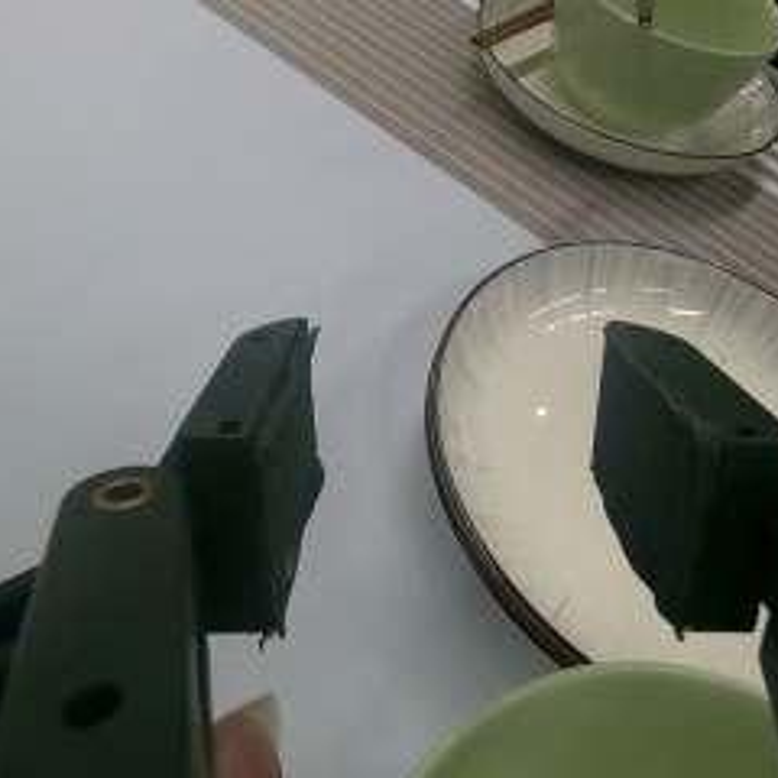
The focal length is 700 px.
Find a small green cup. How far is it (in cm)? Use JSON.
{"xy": [653, 72], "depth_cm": 33.6}
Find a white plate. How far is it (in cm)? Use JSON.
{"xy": [520, 358], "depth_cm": 25.7}
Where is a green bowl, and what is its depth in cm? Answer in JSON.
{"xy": [636, 721], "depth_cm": 13.2}
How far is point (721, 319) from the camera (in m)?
0.282
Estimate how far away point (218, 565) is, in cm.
8.0
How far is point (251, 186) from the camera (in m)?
0.309
